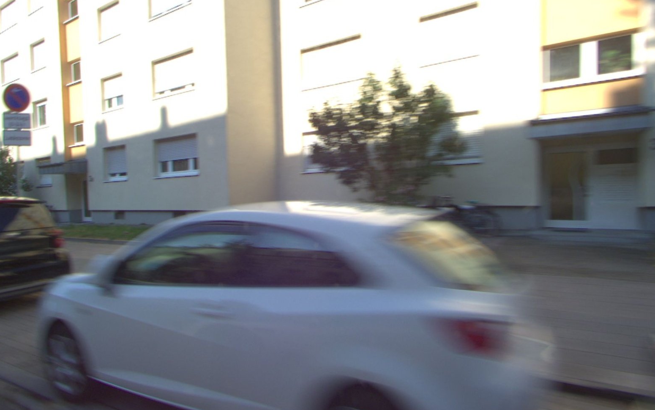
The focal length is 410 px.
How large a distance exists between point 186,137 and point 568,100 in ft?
37.9

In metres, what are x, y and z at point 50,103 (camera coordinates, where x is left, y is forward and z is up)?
(13.39, 19.32, 4.70)

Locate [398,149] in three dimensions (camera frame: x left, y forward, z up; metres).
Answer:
(-1.66, 9.96, 1.26)

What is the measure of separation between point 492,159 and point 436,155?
157 cm

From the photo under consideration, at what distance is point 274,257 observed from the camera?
104 inches

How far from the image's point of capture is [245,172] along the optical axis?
539 inches

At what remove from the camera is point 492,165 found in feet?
37.0

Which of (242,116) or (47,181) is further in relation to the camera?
(47,181)

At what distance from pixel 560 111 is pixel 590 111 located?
62 cm

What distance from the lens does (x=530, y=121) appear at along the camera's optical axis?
35.4 ft

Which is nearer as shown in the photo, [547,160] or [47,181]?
[547,160]

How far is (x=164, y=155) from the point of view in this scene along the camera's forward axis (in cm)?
1509

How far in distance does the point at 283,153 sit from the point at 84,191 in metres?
11.0

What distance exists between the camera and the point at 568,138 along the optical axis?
10545 millimetres

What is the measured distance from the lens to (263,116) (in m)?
14.4

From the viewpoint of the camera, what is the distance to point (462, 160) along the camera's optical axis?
11934 mm

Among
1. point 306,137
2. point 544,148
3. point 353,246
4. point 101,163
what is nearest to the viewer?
point 353,246

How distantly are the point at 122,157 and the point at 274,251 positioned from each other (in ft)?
53.3

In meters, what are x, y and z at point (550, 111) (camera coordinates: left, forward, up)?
(-5.61, 10.87, 2.25)

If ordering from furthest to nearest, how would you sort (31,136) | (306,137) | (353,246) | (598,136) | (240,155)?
(306,137)
(240,155)
(598,136)
(31,136)
(353,246)

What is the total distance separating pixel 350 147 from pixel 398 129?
1.25 metres

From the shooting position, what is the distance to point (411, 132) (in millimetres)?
9928

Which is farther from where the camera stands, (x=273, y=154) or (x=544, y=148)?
(x=273, y=154)
